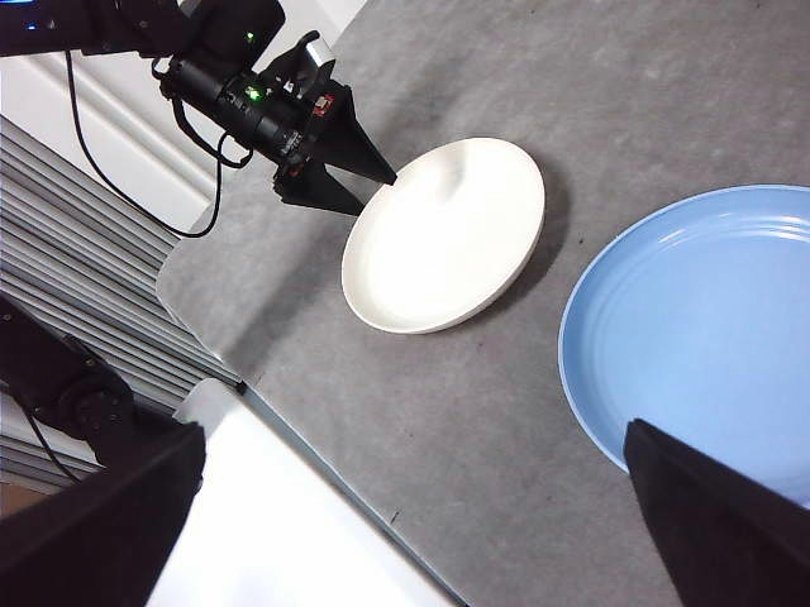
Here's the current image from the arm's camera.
Which direction, left or right, aligns the end effector with the blue plate at (685, 334)?
Answer:
right
Horizontal alignment with the white plate at (446, 237) requires moving which way, left or right?
Answer:
right
The blue plate at (685, 334) — how far ahead of the fingertips along the approach axis? Give it in cm. Leave out the unit.
Answer:
21.7
